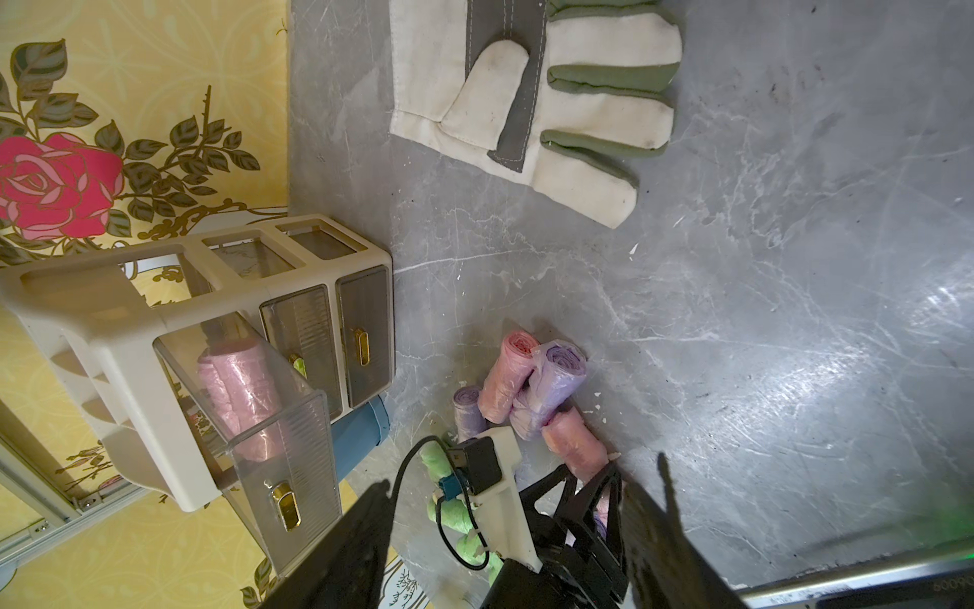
Input: Would moving the crinkled pink roll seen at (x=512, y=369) rightward in the camera view bring it horizontally closer to the gold handle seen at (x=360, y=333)?
(A) yes (B) no
Output: B
Input: Reading the picture like a line of English text, which of the crinkled pink roll or the gold handle would you reach last?
(A) the gold handle (B) the crinkled pink roll
Output: B
